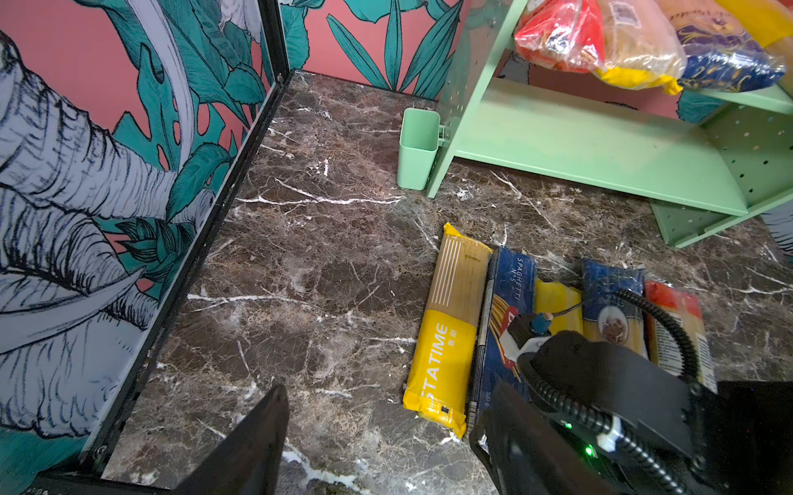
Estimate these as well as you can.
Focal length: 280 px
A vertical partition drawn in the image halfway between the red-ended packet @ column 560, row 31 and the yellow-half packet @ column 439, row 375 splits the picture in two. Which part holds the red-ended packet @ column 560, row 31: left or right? right
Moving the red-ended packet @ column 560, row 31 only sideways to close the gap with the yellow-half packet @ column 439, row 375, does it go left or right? left
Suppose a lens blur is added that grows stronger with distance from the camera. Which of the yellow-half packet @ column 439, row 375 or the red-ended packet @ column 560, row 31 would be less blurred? the red-ended packet
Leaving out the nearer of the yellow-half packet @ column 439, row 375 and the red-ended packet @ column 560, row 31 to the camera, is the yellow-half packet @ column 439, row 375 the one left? yes
